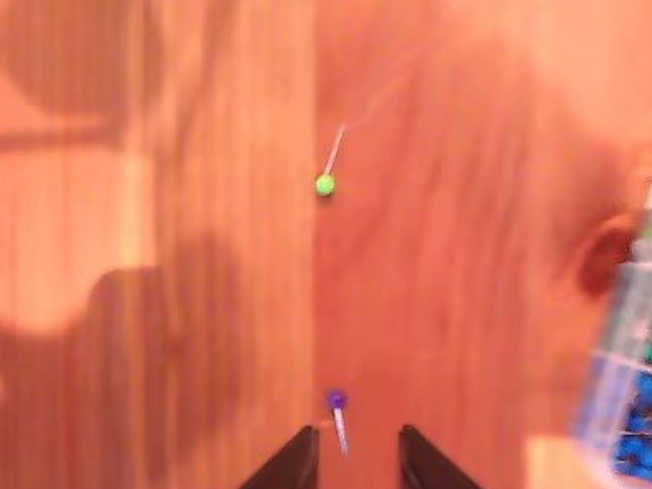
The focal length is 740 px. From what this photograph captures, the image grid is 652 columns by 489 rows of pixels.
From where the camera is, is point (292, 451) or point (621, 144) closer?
point (292, 451)

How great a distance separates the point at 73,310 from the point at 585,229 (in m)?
0.110

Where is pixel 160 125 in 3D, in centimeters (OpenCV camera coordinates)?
(-3.4, -2.4, 15.7)

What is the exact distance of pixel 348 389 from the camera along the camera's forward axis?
15.9 centimetres

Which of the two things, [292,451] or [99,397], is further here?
[99,397]

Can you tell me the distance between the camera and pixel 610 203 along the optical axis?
0.162 metres

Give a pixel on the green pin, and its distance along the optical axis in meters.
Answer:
(325, 185), 0.157 meters

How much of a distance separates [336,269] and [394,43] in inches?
1.93

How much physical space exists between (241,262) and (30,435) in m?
0.056

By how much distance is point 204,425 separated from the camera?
0.514 ft

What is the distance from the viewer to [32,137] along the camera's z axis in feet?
0.509

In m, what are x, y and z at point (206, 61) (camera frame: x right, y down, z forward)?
(-0.025, -0.038, 0.158)

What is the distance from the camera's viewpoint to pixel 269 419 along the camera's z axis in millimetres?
157

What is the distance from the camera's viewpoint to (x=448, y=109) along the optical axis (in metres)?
0.161

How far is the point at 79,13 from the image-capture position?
156mm

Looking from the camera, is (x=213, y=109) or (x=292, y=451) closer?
(x=292, y=451)

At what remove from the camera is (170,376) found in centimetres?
15.6

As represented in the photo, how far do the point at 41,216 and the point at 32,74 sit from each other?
1.12 inches
